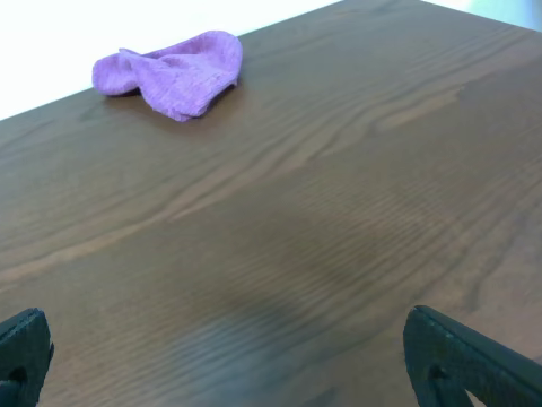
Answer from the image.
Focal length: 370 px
[request] How far do I need to slide sideways to line up with the cloth at (181, 75)?
[reply] left by 5.2 centimeters
[request] up or down, gripper frame, gripper line to the cloth at (181, 75), how far
[reply] up by 2.6 centimeters
[request] With 70 centimeters more along my pointing direction, would I still be short of the cloth at (181, 75)? Write 1 for yes and 0 for no.
[reply] 0
